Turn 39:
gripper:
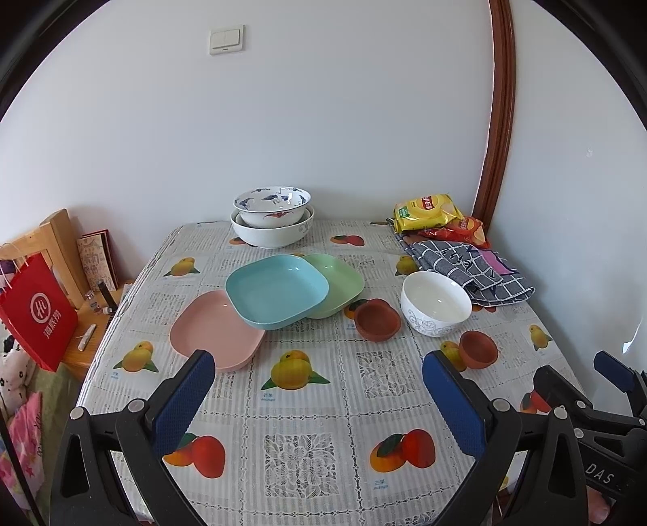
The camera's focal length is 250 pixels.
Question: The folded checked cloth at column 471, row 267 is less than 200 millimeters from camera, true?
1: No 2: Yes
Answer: 1: No

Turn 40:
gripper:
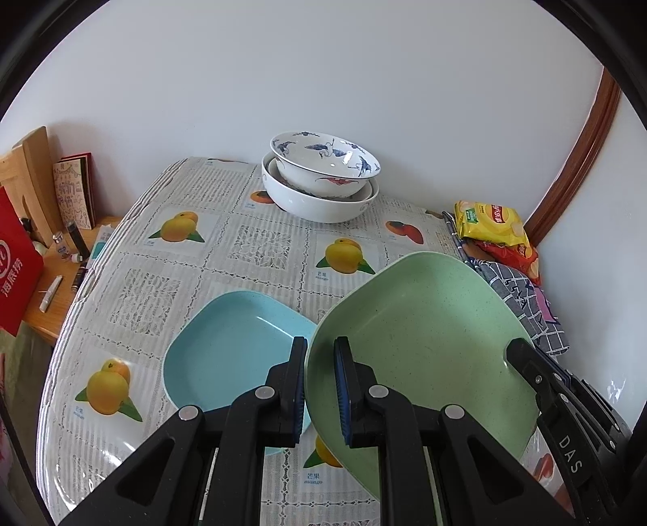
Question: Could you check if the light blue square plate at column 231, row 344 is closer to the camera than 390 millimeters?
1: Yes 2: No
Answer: 1: Yes

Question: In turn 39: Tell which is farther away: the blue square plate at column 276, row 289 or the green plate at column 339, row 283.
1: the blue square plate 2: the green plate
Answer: 2: the green plate

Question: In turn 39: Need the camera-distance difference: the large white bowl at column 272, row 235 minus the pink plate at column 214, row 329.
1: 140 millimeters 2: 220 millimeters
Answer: 1: 140 millimeters

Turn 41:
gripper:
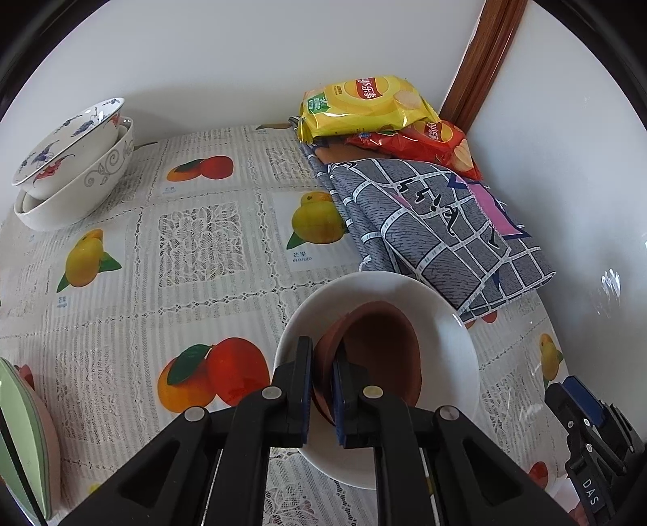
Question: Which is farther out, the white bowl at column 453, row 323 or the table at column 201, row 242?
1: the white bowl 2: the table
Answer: 2: the table

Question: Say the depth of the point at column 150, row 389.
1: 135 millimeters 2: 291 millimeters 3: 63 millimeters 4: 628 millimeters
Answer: 1: 135 millimeters

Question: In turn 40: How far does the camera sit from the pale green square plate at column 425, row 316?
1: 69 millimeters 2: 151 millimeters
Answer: 2: 151 millimeters

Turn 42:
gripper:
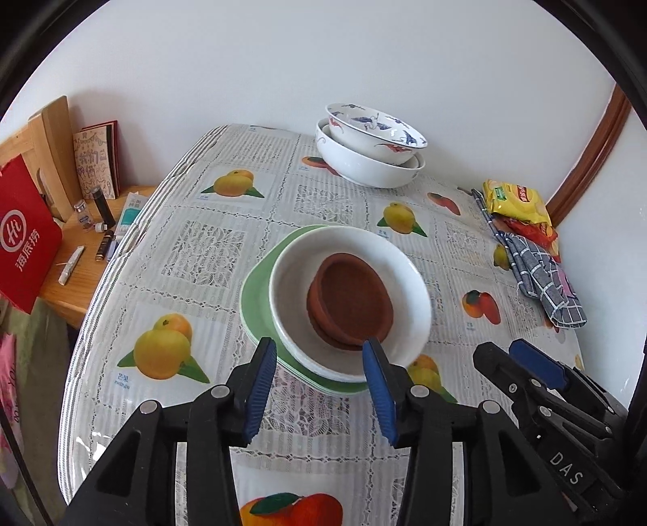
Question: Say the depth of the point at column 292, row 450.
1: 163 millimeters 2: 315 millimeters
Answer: 1: 163 millimeters

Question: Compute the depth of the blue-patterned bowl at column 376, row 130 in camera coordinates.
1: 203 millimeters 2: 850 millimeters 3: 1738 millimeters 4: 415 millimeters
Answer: 4: 415 millimeters

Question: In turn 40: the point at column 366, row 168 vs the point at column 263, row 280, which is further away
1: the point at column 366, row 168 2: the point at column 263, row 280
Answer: 1: the point at column 366, row 168

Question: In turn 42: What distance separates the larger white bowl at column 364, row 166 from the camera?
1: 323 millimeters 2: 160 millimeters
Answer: 1: 323 millimeters

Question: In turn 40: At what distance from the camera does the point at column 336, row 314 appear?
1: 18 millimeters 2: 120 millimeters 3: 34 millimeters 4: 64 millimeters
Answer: 2: 120 millimeters

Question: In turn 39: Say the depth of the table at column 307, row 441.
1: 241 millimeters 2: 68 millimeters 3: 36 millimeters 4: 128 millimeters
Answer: 1: 241 millimeters

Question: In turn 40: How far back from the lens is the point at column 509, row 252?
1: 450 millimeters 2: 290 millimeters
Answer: 1: 450 millimeters

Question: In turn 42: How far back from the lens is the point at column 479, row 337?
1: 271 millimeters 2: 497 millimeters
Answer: 1: 271 millimeters

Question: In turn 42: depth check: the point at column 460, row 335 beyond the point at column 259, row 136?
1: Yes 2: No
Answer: 2: No

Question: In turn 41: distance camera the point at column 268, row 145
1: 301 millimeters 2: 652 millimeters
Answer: 1: 301 millimeters

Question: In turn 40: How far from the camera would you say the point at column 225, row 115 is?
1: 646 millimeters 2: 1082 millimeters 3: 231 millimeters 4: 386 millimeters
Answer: 4: 386 millimeters

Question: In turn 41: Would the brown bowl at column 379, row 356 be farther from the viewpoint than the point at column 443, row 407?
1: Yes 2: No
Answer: 1: Yes

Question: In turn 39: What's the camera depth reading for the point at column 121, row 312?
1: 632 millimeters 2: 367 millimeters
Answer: 2: 367 millimeters

